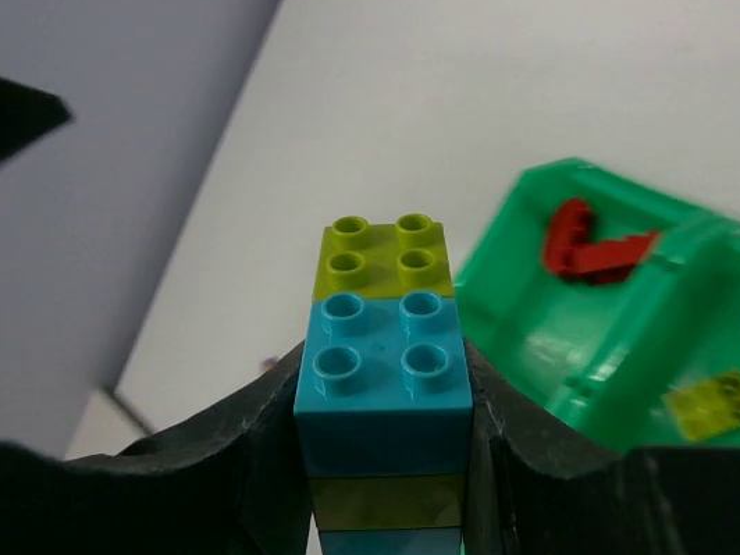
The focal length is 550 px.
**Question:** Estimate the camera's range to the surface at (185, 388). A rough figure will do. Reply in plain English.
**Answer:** The surface at (185, 388) sits 0.70 meters from the camera.

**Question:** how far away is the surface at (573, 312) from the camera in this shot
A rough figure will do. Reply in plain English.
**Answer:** From the look of it, the surface at (573, 312) is 0.41 meters from the camera.

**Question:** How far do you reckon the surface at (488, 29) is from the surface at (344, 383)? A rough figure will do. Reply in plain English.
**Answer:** Measured in 3D, the distance from the surface at (488, 29) to the surface at (344, 383) is 0.54 meters.

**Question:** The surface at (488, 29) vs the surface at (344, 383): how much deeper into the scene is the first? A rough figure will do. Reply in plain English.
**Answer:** Taking the surface at (344, 383) as the reference, the surface at (488, 29) is farther away by 0.45 meters.

